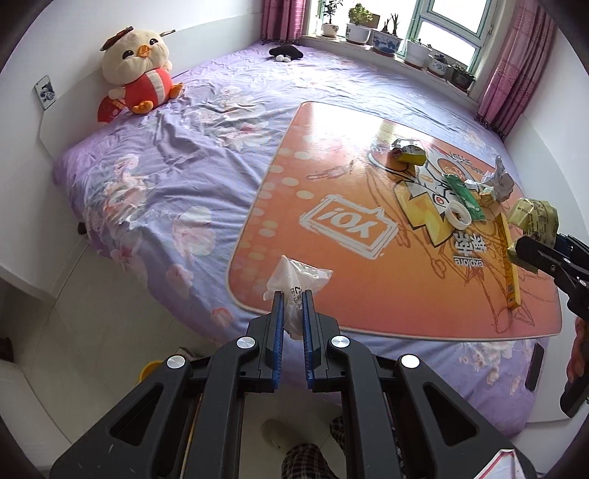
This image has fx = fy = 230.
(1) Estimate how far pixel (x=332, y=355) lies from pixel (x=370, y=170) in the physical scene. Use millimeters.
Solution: Roughly 249 mm.
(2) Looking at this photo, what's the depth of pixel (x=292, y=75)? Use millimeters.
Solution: Maybe 1025 mm.
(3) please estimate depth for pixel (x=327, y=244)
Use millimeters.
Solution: Somewhere near 204 mm.
